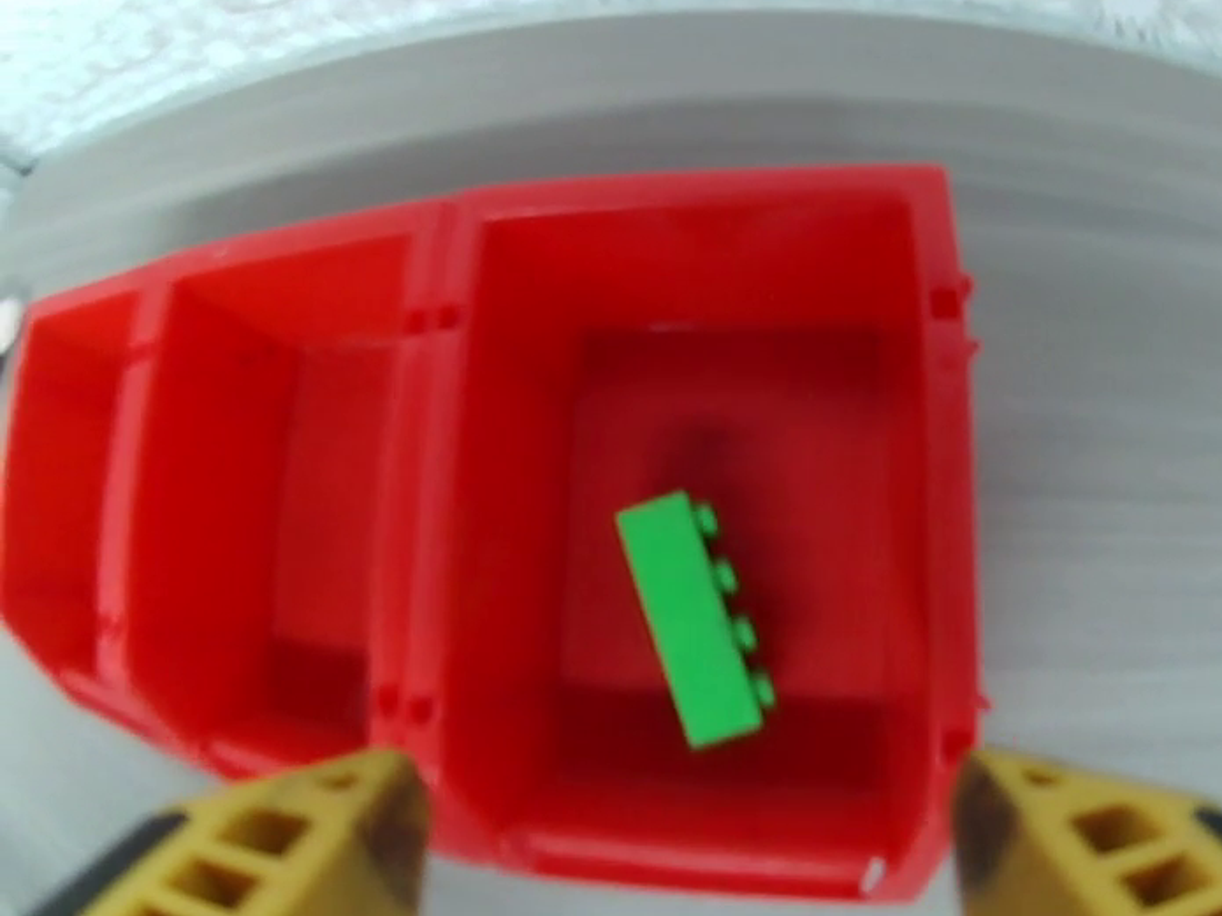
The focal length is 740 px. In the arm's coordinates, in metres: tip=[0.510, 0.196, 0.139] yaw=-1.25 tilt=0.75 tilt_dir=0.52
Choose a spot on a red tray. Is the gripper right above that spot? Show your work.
Red tray: pixel (324, 466)
Going straight down, the gripper lands at: (784, 700)
Error right in the picture ~ -0.164 m
Error up in the picture ~ 0.075 m
Picture right, in the arm's axes = (cos(yaw), sin(yaw)) = (cos(-1.25), sin(-1.25)) = (0.315, -0.949)
Picture up, in the arm's axes = (-sin(yaw), cos(yaw)) = (0.949, 0.315)
Move = error right * picture right + error up * picture up = -0.164 * (0.315, -0.949) + 0.075 * (0.949, 0.315) = (0.020, 0.179) m
New position = tip + move = (0.510, 0.196) + (0.020, 0.179) = (0.530, 0.375) m
Distance to move = sqrt(0.020**2 + 0.179**2) = 0.180 m
Lined up (within 0.02 m)? 0.180 >= 0.02, so no
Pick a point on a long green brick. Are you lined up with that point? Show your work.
Long green brick: pixel (725, 697)
Going straight down, the gripper lands at: (784, 700)
Error right in the picture ~ -0.012 m
Error up in the picture ~ 0.005 m
Picture right, in the arm's axes = (cos(yaw), sin(yaw)) = (cos(-1.25), sin(-1.25)) = (0.315, -0.949)
Picture up, in the arm's axes = (-sin(yaw), cos(yaw)) = (0.949, 0.315)
Move = error right * picture right + error up * picture up = -0.012 * (0.315, -0.949) + 0.005 * (0.949, 0.315) = (0.001, 0.013) m
New position = tip + move = (0.510, 0.196) + (0.001, 0.013) = (0.511, 0.209) m
Distance to move = sqrt(0.001**2 + 0.013**2) = 0.013 m
Lined up (within 0.02 m)? 0.013 < 0.02, so yes
